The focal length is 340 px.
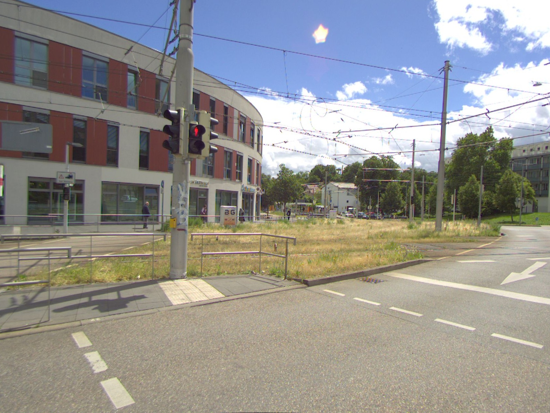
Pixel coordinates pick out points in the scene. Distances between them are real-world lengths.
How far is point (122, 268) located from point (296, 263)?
3976mm

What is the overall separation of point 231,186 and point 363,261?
86.0 ft

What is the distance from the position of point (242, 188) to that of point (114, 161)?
50.7ft

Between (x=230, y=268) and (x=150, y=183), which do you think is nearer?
(x=230, y=268)

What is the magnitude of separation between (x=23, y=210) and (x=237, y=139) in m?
19.9

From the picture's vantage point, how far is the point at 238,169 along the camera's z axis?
117 ft

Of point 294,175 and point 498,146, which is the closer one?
point 294,175

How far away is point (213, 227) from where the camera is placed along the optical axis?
19932 millimetres

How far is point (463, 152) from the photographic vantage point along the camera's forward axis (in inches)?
3189

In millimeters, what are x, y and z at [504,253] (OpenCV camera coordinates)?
(8177, 1602, 12397)

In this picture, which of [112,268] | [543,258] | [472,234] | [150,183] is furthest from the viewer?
[150,183]

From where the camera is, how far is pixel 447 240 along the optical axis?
15.7 metres

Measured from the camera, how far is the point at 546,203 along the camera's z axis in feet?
243

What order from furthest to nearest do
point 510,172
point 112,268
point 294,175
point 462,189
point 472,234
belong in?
point 510,172, point 462,189, point 294,175, point 472,234, point 112,268

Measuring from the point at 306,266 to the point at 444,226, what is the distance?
59.5 ft

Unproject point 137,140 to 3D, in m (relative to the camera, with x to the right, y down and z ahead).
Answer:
(-9.87, -4.55, 23.91)

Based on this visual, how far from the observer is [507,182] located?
60.5m

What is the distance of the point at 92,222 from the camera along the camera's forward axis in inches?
856

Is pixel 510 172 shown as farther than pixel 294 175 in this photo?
Yes

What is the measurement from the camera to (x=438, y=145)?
71.3 ft

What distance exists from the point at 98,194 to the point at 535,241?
2477cm

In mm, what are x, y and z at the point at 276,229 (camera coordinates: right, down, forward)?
(80, 1230, 19025)

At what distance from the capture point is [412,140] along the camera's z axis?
46.0 meters
